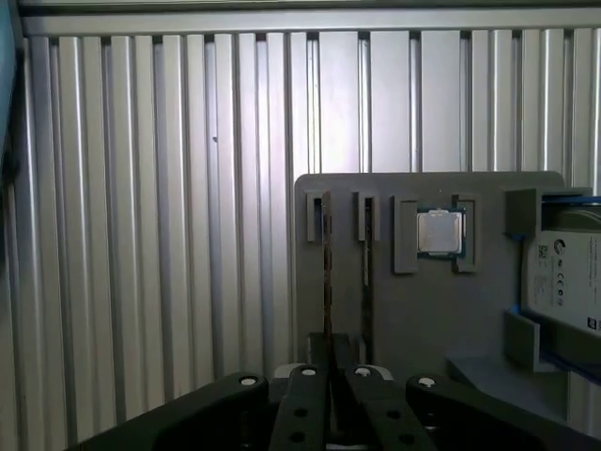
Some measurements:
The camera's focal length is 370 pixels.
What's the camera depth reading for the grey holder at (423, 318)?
28.4 cm
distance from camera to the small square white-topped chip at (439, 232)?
27.3 cm
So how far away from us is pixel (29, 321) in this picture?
29.2 cm
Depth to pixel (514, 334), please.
27.2 cm
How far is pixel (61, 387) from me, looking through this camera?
29.5 cm
